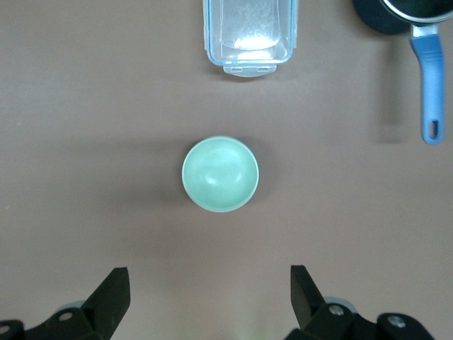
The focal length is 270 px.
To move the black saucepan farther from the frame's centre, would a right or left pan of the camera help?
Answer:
Left.
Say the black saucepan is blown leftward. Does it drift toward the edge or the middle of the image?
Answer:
The middle.
